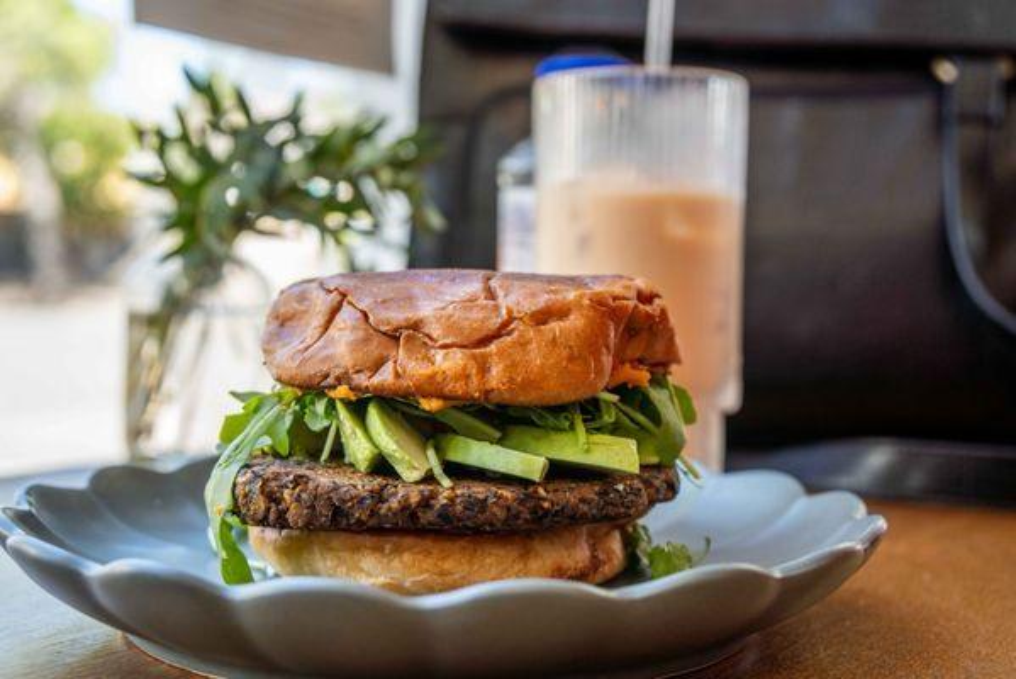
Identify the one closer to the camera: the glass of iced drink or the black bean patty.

the black bean patty

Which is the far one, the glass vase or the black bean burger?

the glass vase

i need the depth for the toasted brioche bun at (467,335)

18.2 inches

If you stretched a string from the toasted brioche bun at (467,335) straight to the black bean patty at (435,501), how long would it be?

1.7 inches

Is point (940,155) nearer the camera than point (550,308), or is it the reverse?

point (550,308)

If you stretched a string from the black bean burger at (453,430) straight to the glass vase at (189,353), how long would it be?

11.7 inches

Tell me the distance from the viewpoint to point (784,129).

32.0 inches

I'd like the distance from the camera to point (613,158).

28.4 inches

